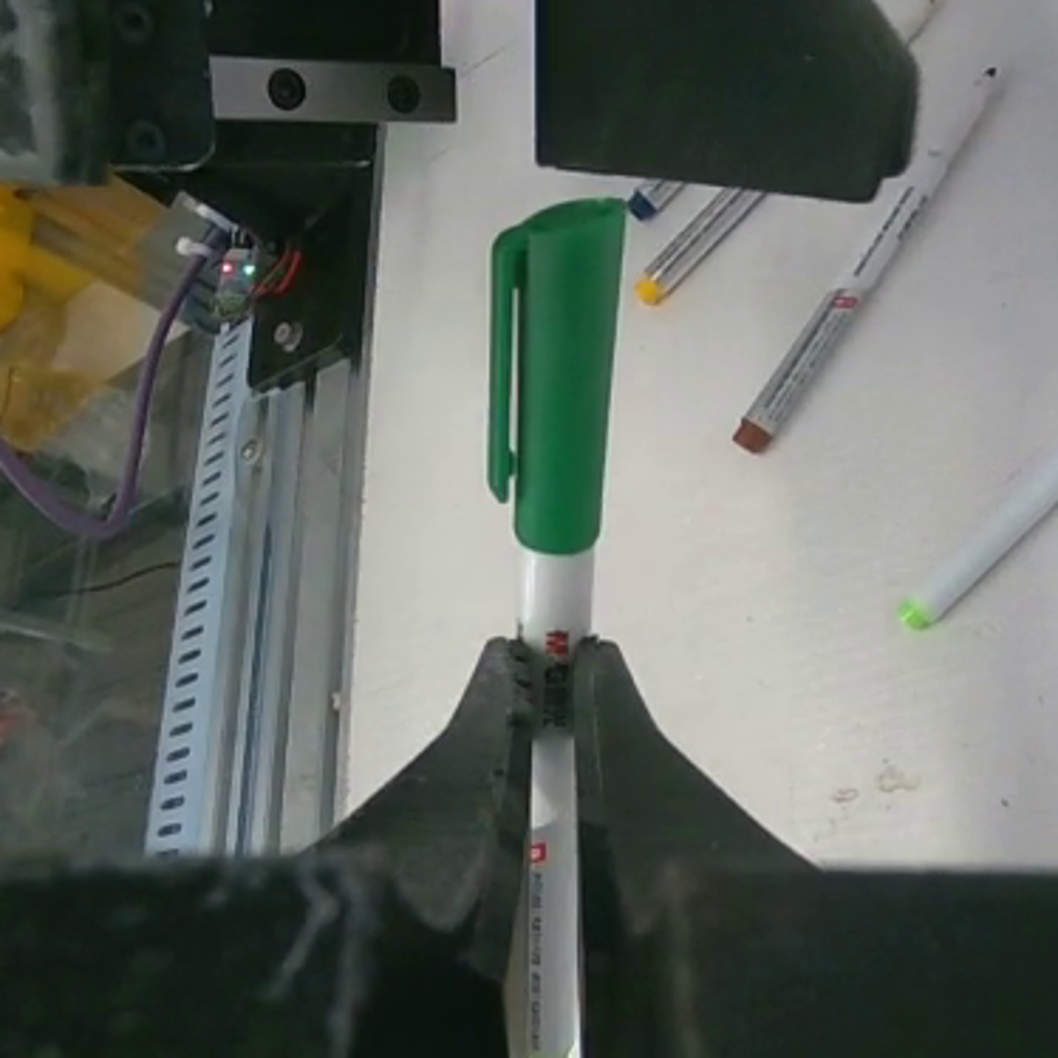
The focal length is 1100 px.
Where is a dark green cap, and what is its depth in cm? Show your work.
Location: (555, 264)
Opposite edges: (551, 553), (559, 208)
Apparent size = sqrt((559 - 551)**2 + (553 - 208)**2) = 345 px
True size ~ 4.0 cm
Depth = focal length * true size / apparent size = 1100 * 4.0 / 345 = 12.8 cm
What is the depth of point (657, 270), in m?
0.37
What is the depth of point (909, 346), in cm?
31.2
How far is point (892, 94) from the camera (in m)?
0.12
